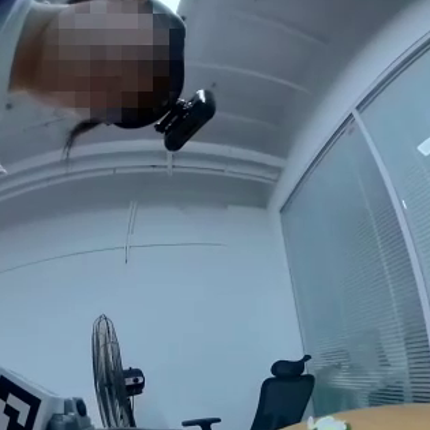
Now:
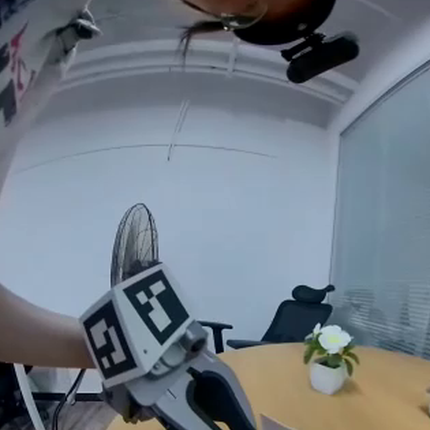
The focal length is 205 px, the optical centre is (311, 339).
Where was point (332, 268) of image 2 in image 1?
[303, 337]
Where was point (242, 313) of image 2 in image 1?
[226, 404]
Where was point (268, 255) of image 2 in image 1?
[238, 340]
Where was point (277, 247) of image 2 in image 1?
[246, 330]
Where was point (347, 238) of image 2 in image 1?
[308, 305]
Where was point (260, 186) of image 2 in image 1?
[216, 275]
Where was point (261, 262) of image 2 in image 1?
[233, 348]
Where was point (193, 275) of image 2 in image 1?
[169, 375]
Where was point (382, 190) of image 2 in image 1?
[328, 255]
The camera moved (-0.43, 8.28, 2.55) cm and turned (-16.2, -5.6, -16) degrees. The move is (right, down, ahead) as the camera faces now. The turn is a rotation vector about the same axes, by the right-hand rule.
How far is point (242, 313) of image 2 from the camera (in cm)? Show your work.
In image 1: (226, 404)
Lens distortion: too large to triangulate
Depth ≈ 163.2 cm
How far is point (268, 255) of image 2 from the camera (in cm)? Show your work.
In image 1: (238, 340)
Lens distortion: small
With the camera's turn undone = (238, 340) rotated by (16.2, 5.6, 16) degrees = (267, 264)
Parallax in y = 264 − 255 = 9 px, too small to triangulate
Depth ≈ 158.9 cm
